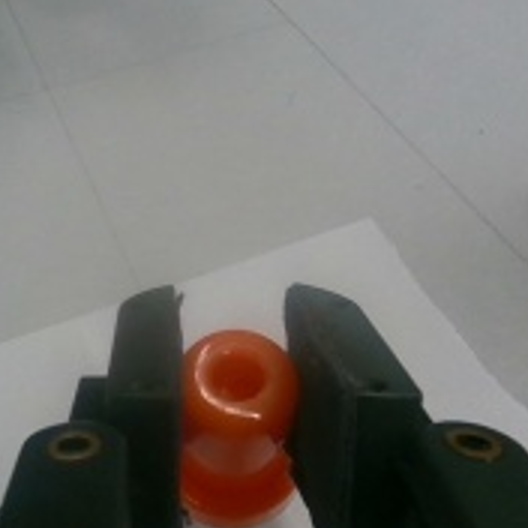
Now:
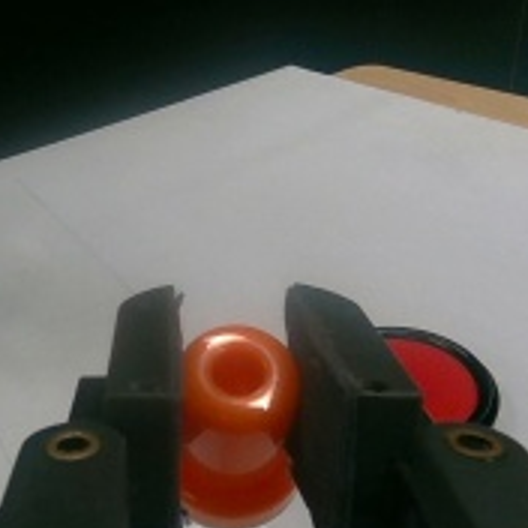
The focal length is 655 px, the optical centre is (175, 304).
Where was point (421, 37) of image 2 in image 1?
out of view
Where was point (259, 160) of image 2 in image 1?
out of view
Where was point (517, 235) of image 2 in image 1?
out of view
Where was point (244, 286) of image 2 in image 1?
[458, 35]
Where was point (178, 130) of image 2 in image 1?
out of view
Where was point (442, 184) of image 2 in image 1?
out of view
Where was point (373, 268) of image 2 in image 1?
out of view
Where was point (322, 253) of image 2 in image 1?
out of view
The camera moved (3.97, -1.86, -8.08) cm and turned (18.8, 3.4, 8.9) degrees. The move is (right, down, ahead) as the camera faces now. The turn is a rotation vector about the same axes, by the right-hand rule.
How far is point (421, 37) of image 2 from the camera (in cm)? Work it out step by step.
Same point in image 1: out of view, so can't triangulate
Estimated depth ≈ 108.1 cm
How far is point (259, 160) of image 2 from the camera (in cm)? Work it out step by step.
Same point in image 1: out of view, so can't triangulate
Estimated depth ≈ 45.4 cm
